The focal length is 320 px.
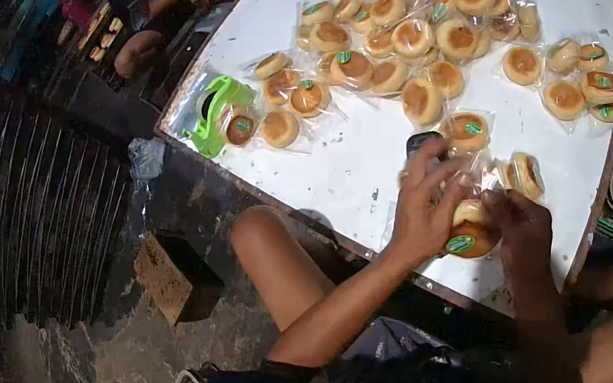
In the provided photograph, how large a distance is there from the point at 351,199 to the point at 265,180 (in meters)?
0.207

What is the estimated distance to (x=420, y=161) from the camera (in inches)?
14.03

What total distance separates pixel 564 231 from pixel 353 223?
0.424 metres

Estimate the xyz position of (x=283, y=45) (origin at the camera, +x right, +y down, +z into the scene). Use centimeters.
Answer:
(-7.8, -37.9, 78.0)

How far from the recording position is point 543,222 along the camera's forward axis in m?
0.279

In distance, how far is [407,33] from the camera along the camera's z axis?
0.589m

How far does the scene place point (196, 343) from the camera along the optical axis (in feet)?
3.255

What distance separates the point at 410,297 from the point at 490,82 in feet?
1.570

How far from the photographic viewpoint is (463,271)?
0.526m

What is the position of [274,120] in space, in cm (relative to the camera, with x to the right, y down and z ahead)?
(-7.6, -15.9, 71.9)

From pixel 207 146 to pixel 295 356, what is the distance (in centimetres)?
57.1

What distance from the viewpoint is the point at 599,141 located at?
1.429ft

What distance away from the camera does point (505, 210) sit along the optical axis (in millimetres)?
296

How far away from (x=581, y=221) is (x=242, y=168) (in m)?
0.751

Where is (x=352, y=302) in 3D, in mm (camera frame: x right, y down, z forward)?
(49, 126, 348)

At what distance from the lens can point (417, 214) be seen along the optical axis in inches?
13.24

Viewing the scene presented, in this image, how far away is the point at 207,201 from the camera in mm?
1097
